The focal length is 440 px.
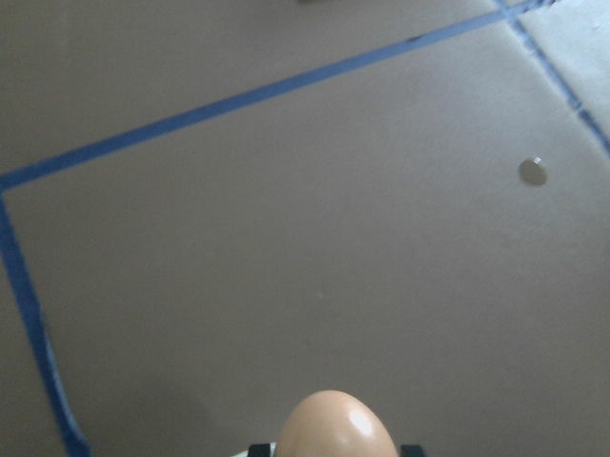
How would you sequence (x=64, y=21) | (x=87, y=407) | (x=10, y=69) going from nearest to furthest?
(x=87, y=407) < (x=10, y=69) < (x=64, y=21)

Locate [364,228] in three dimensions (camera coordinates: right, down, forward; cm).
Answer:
(3.7, -0.2, 27.9)

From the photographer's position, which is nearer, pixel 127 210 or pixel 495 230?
pixel 127 210

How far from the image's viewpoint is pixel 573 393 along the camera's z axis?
0.871 feet

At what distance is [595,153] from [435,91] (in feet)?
0.45

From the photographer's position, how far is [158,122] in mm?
282

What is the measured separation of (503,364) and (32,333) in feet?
0.85

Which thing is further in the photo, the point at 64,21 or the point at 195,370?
the point at 64,21

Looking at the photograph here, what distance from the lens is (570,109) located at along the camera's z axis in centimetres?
35.8

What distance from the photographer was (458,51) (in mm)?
356

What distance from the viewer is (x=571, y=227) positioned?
1.028 feet

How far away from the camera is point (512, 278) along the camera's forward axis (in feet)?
0.94

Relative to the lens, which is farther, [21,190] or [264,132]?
[264,132]

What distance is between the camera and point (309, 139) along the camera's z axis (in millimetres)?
296

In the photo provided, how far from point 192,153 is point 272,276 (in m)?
0.09

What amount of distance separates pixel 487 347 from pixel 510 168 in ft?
0.44

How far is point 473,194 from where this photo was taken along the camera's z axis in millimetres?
306

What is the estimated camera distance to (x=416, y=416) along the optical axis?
24.2cm

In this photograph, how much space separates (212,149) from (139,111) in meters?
0.05

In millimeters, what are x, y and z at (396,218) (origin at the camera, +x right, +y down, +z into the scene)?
(59, -8, 286)

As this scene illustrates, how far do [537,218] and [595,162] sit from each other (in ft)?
0.27

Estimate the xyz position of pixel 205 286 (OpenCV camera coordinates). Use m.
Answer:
(-0.056, 0.031, 0.246)

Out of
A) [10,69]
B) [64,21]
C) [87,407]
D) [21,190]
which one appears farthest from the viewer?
[64,21]
